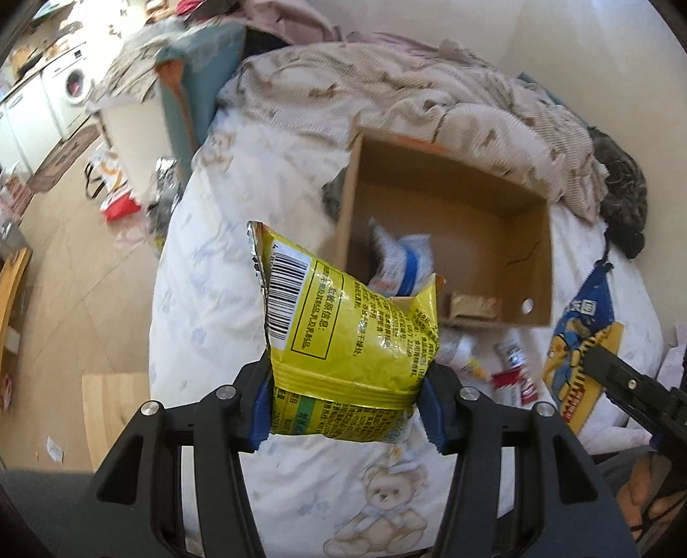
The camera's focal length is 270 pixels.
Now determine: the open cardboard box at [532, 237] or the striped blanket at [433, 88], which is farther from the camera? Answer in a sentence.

The striped blanket is more distant.

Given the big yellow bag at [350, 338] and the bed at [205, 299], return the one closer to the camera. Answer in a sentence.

The big yellow bag is in front.

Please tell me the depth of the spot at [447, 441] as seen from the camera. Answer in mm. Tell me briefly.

61 millimetres from the camera.

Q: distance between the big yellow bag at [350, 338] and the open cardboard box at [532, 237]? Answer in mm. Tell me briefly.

Somewhere around 371 millimetres.

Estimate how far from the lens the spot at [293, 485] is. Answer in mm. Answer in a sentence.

That's 210 millimetres.

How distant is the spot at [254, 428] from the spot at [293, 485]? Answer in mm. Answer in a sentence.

I'd say 220 millimetres.

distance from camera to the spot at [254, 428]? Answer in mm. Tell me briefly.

Maybe 67 millimetres.

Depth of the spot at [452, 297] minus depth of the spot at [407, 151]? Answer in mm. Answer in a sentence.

The spot at [452, 297] is 79 millimetres farther back.

